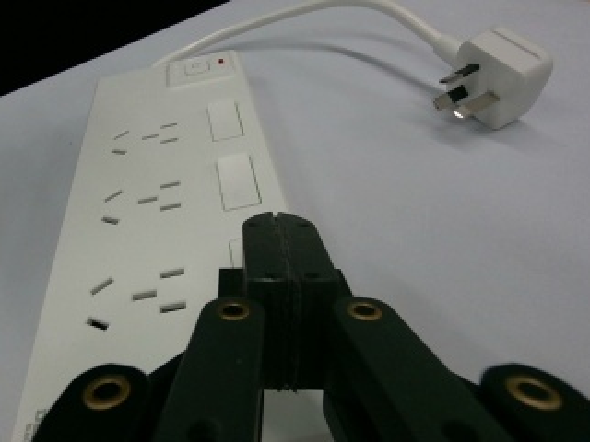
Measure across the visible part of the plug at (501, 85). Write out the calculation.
Real size ≈ 3.8 cm
Edges: (456, 60), (534, 103)
Size in the image = √((534 - 456)² + (103 - 60)²) = 89 px
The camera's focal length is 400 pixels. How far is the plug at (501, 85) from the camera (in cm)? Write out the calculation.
Distance = focal length · real size / size in the image = 400 · 3.8 / 89 = 17.1 cm
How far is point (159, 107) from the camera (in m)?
0.203
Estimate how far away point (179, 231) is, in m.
0.141
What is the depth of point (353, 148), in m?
0.195
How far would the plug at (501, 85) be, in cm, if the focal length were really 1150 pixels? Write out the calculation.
Distance = focal length · real size / size in the image = 1150 · 3.8 / 89 = 49.1 cm
